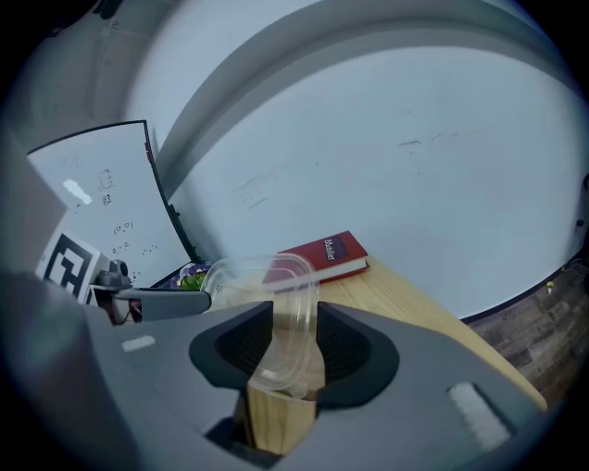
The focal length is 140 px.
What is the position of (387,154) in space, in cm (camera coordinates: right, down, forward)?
(28.2, -24.7, 34.0)

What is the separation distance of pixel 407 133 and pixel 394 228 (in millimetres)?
306

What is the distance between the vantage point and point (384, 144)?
0.33m

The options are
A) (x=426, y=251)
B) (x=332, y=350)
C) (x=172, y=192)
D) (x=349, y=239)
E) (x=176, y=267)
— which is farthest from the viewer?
(x=172, y=192)

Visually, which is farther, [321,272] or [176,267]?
[176,267]

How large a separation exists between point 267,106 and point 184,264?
784mm

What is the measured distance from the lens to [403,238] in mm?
413

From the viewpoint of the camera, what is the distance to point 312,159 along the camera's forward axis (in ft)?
1.43

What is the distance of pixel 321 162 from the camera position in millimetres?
429

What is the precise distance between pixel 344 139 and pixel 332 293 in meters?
0.44

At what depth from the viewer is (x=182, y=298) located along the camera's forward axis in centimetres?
10.4

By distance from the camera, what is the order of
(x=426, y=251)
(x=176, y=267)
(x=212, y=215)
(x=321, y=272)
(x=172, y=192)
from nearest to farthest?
(x=321, y=272), (x=426, y=251), (x=176, y=267), (x=212, y=215), (x=172, y=192)

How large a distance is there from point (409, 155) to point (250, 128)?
1.891ft

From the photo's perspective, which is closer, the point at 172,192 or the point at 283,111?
the point at 283,111

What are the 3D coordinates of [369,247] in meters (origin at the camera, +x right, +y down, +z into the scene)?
(0.274, 0.045, 0.471)

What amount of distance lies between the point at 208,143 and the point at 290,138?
17.67 inches

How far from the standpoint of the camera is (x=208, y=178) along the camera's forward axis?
2.120 feet

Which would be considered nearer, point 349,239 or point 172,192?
point 349,239

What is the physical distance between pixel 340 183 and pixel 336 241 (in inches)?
7.87

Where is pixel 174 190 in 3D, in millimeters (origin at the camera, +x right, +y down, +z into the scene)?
(-891, -332, 825)

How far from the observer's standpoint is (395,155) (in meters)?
0.33

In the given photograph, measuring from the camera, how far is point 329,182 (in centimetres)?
44.6

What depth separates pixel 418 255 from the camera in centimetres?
40.8
